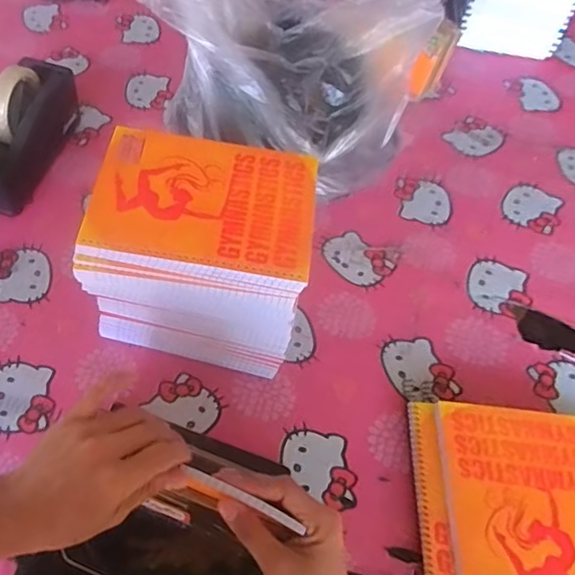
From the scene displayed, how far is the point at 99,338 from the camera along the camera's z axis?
63.1 centimetres

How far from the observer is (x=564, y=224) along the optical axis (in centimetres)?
86.2

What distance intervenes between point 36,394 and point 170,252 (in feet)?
0.82

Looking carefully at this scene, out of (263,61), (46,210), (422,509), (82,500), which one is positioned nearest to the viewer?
(82,500)

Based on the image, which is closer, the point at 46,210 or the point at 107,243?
the point at 107,243

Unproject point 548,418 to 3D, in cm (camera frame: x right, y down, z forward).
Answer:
(26.1, 13.6, 66.0)

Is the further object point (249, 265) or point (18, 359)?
point (18, 359)

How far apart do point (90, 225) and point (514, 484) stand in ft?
1.55

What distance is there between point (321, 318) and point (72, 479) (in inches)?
15.44

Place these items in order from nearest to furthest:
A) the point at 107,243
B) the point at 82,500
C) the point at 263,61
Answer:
the point at 82,500, the point at 107,243, the point at 263,61

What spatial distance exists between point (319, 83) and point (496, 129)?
391 mm

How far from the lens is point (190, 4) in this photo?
62.8 cm

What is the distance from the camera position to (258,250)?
50.0 cm

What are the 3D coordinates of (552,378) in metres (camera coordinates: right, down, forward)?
(0.289, 0.103, 0.721)

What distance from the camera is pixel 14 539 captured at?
0.36 meters

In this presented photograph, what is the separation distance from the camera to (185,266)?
0.48m

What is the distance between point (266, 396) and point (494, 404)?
0.24m

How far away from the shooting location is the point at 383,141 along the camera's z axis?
731mm

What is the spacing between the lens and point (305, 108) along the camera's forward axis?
26.03 inches

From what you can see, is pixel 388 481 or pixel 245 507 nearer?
pixel 245 507

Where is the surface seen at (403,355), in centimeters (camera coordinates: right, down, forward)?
(12.5, 7.9, 69.8)

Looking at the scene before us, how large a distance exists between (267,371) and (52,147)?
43.7 cm

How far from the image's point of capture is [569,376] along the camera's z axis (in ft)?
2.39
